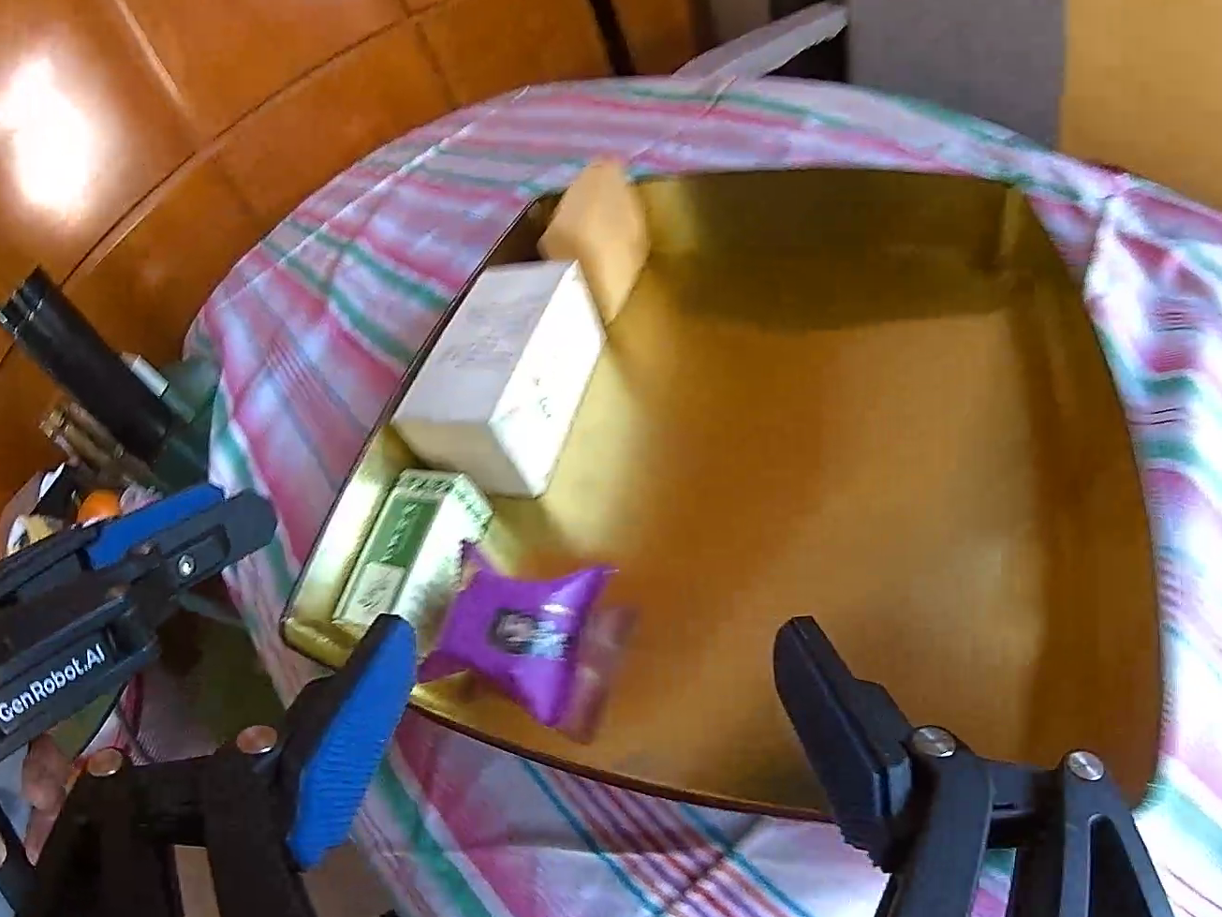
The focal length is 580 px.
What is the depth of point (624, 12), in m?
0.906
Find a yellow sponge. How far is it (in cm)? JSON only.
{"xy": [598, 227], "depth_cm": 25.9}
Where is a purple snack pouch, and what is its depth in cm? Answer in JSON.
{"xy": [515, 632], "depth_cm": 17.3}
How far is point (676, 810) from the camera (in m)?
0.151
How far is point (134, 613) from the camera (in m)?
0.096
